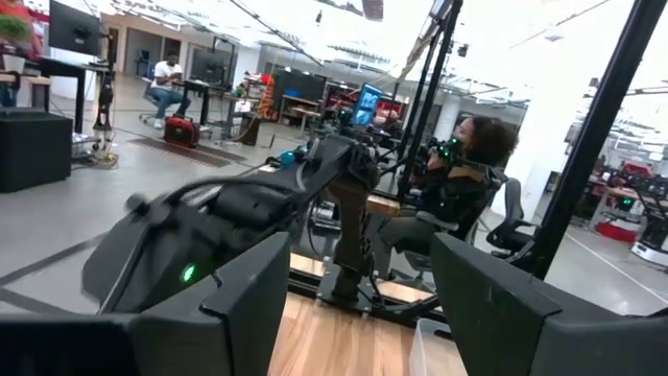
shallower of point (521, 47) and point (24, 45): Point (24, 45)
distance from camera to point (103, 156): 358 cm
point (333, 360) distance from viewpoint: 61 cm
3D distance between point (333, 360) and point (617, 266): 544 cm
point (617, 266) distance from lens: 447 cm
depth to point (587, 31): 430 cm
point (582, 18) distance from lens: 429 cm
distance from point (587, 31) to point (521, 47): 75 cm
